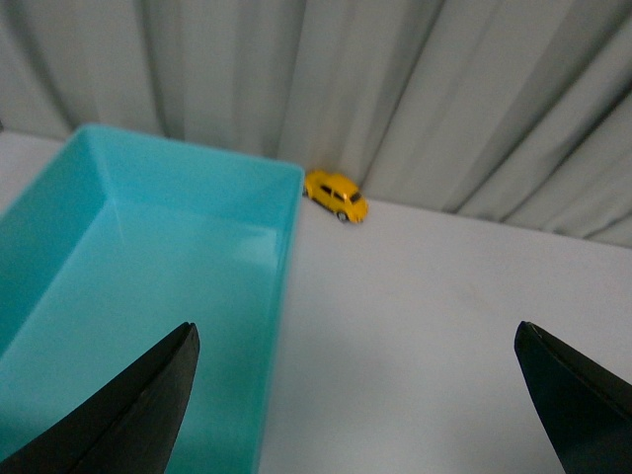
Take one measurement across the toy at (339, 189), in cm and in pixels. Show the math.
Physical size ~ 5.0 cm
Edge pixels: (327, 209), (348, 178)
Apparent size = sqrt((348 - 327)**2 + (209 - 178)**2) = 37 px
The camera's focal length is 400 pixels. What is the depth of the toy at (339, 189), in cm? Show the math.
Depth = focal length * physical size / apparent size = 400 * 5.0 / 37 = 54.1 cm
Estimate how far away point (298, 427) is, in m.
0.35
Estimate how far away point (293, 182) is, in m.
0.44
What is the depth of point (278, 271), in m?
0.44
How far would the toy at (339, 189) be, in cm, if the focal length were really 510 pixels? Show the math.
Depth = focal length * physical size / apparent size = 510 * 5.0 / 37 = 68.9 cm
